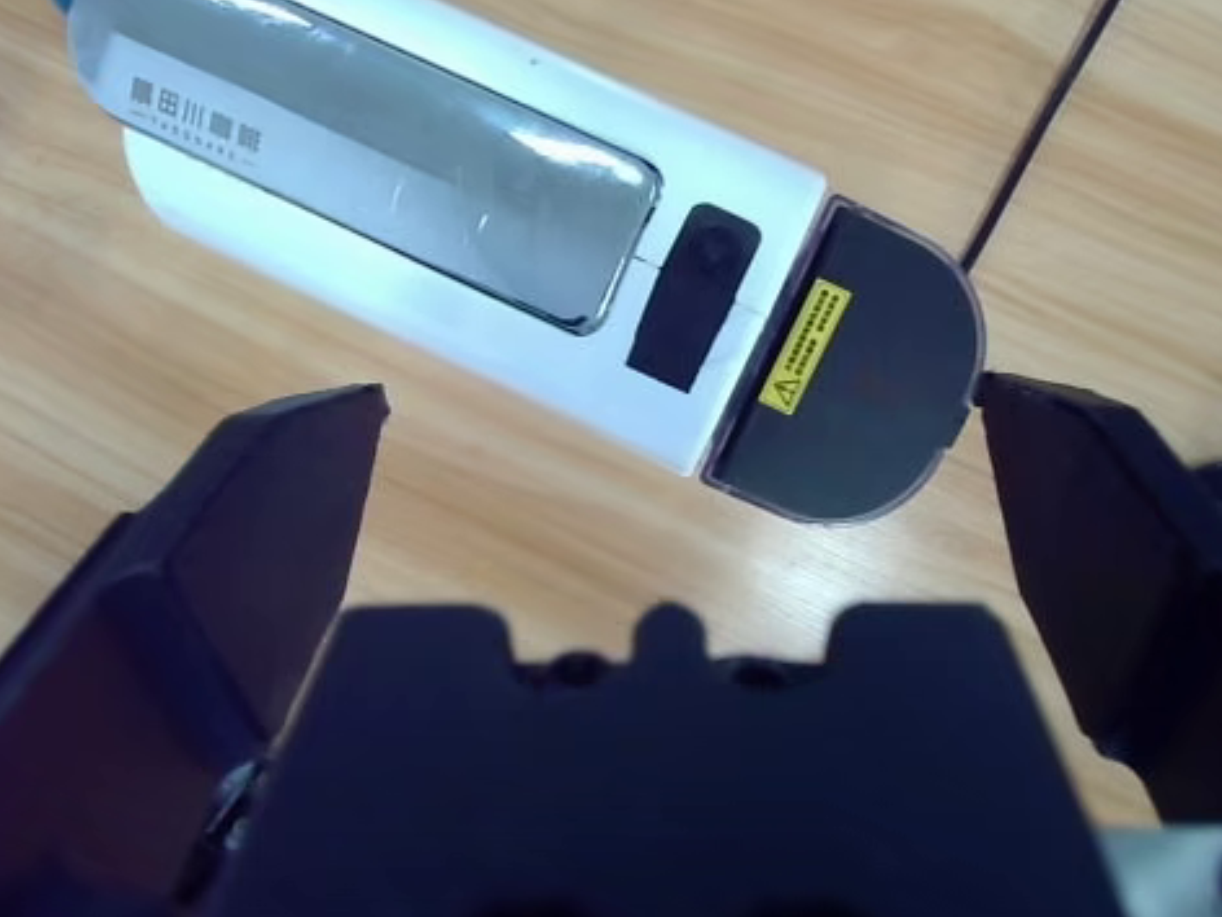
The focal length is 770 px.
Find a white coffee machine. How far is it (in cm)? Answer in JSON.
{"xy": [454, 200], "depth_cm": 20.5}
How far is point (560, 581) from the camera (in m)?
0.434
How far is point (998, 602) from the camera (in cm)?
42.0
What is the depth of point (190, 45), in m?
0.206
